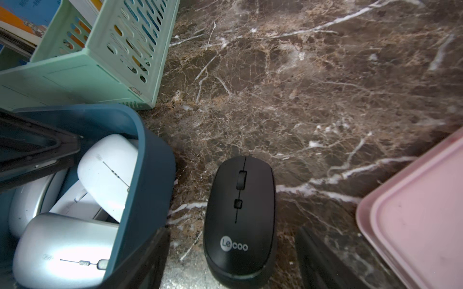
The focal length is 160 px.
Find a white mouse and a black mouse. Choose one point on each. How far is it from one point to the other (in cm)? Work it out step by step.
White mouse: pixel (106, 165), depth ≈ 15.9 cm
Black mouse: pixel (240, 233), depth ≈ 11.9 cm
Offset across the image ≈ 13.5 cm
Depth offset = 15.9 − 11.9 = 4.0 cm
Straight-line distance = √(offset across the image² + depth offset²) = √(13.5² + 4.0²) = 14.1 cm
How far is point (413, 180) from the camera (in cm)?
10.5
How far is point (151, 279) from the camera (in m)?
0.080
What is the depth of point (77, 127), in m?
0.196
